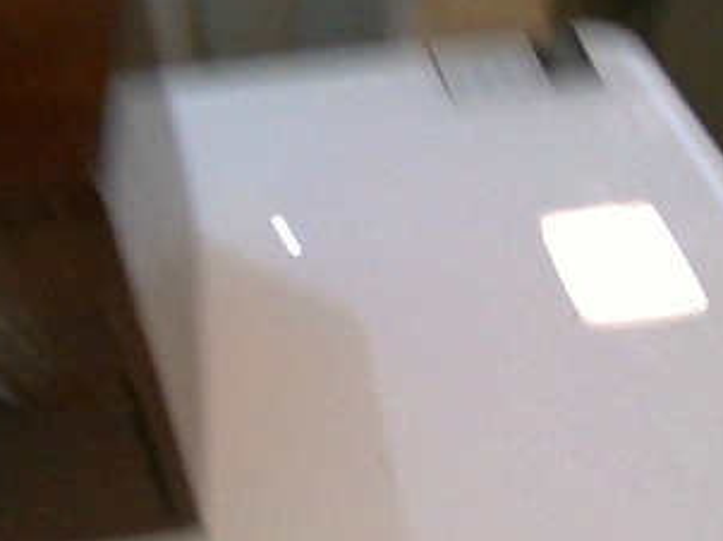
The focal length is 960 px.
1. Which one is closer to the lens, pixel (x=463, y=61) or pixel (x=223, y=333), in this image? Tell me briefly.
Weighing pixel (x=463, y=61) against pixel (x=223, y=333) for camera distance, the nearer is pixel (x=223, y=333).
